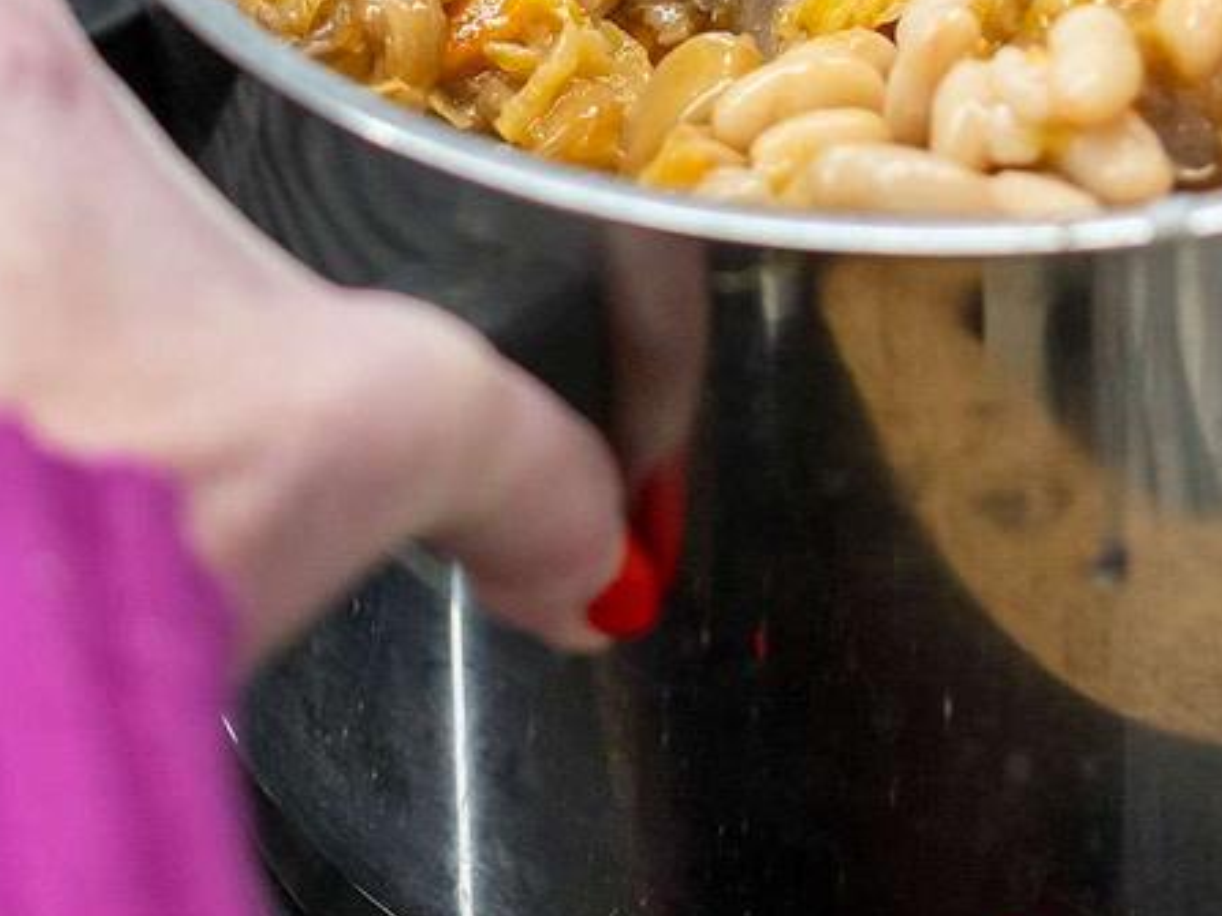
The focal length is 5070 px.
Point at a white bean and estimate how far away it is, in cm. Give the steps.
Position in the image: (895, 181)
Opposite edges: (802, 170), (993, 190)
Size in the image = sqrt((993 - 802)**2 + (190 - 170)**2) = 192 px
Actual size ~ 2.2 cm
Depth = focal length * actual size / size in the image = 5070 * 2.2 / 192 = 58.1 cm
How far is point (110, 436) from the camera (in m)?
0.480
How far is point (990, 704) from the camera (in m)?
0.544
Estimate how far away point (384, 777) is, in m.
0.576
